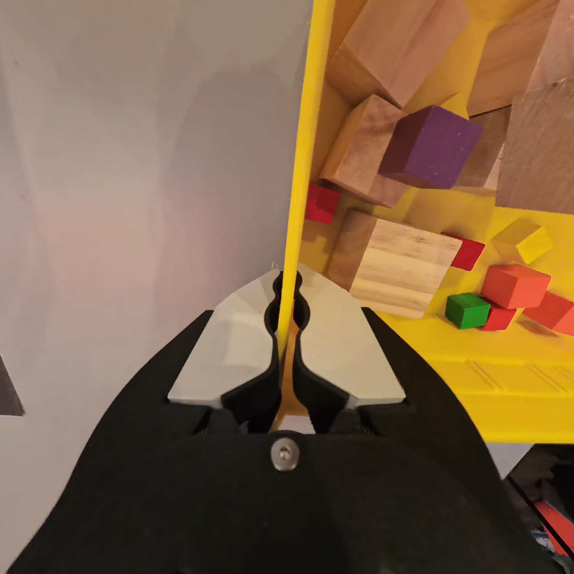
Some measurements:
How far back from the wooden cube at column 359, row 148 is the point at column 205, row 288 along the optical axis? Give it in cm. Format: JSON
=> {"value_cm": 7.1}
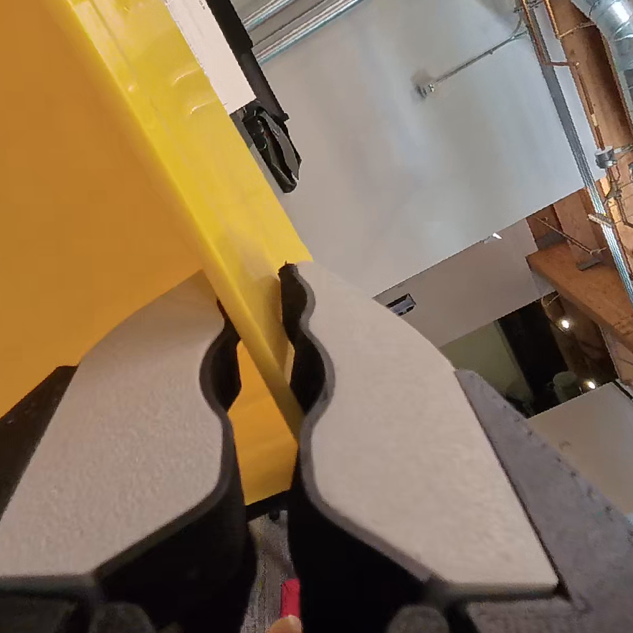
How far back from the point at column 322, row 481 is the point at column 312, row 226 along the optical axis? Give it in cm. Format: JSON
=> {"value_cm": 484.8}
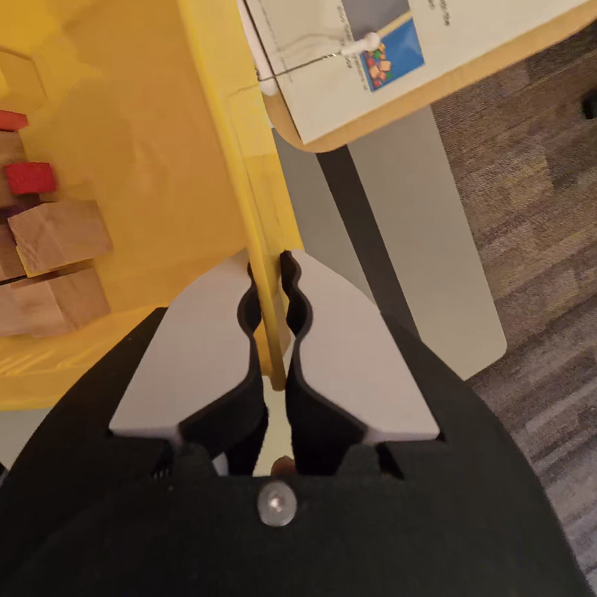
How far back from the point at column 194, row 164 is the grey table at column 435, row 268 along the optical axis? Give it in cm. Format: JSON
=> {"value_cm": 35.9}
